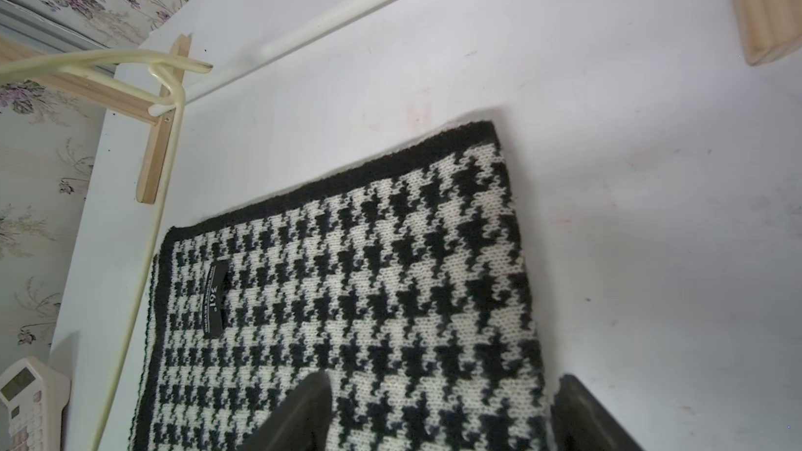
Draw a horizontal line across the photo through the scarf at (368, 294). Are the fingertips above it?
No.
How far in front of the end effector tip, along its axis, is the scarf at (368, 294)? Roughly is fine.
About 0.08 metres, forward only.
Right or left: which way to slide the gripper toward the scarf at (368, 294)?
The answer is left.
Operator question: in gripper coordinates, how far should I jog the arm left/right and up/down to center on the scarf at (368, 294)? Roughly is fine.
Go 0.04 metres left and 0.04 metres down.
